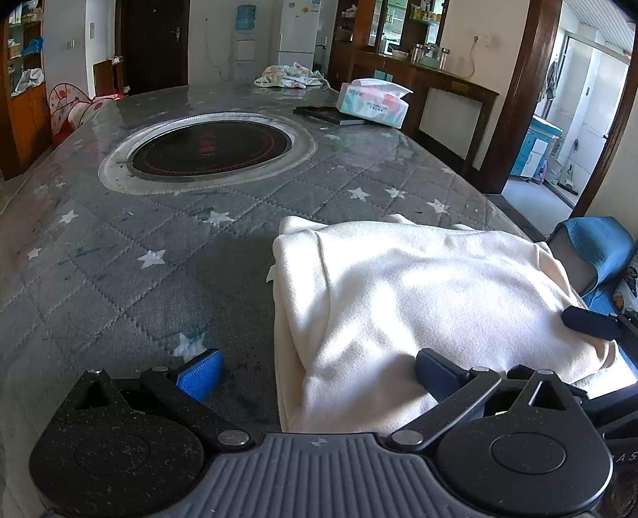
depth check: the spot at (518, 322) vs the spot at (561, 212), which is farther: The spot at (561, 212)
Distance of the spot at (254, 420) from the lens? 13 cm
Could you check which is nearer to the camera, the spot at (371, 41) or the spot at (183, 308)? The spot at (183, 308)
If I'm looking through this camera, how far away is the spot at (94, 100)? 210 cm
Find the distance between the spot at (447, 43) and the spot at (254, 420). 275 cm
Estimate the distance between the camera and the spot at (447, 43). 182 cm
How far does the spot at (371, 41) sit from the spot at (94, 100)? 342 cm
